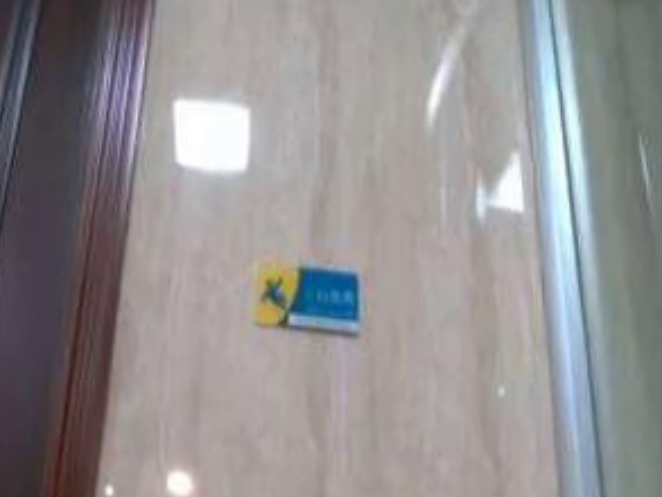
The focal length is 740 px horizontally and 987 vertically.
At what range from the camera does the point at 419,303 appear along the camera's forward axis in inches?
34.90

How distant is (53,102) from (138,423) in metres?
0.437

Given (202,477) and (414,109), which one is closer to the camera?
(202,477)

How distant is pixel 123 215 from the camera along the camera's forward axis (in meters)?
0.843

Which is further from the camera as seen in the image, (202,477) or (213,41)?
(213,41)

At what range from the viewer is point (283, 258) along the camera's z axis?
87.9cm

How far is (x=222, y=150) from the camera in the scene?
923 mm

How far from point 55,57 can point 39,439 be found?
0.443m

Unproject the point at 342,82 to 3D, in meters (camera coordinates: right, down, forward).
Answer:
(0.011, -0.161, 0.995)

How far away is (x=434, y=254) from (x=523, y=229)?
120 millimetres

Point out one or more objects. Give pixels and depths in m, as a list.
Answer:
- wall sticker (306, 297): 0.864 m

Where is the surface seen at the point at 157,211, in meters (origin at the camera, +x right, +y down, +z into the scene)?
(-0.210, -0.034, 0.873)

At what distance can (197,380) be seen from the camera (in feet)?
2.623

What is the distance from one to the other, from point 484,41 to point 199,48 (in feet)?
1.280

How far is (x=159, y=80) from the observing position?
94.8 cm

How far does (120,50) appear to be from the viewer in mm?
939

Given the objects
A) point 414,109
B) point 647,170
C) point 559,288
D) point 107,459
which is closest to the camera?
point 107,459

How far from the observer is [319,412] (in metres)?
0.810
